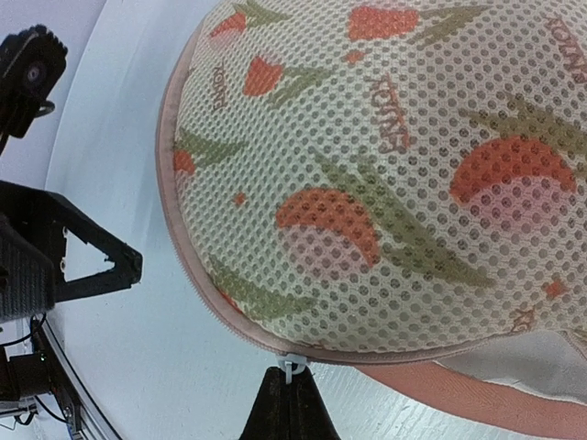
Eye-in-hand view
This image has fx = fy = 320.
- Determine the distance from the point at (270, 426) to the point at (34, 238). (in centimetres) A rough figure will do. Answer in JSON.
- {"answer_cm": 16}
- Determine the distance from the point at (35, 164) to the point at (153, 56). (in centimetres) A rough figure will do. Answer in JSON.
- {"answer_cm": 33}
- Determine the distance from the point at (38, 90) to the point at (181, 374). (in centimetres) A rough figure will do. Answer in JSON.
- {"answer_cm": 20}
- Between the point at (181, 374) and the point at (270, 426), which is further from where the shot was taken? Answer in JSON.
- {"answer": "point at (181, 374)"}
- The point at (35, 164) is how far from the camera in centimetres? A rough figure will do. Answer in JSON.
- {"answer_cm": 40}
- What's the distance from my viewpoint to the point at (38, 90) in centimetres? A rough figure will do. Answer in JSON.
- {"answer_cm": 12}
